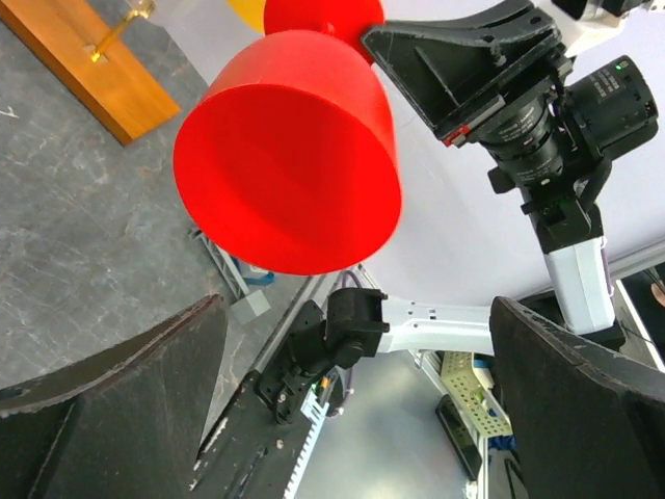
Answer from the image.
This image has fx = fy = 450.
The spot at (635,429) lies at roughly 6.5 centimeters from the camera.
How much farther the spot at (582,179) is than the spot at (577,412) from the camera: 28.3 centimeters.
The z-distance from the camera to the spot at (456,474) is 84.1 centimeters.
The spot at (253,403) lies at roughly 54.2 centimeters from the camera.
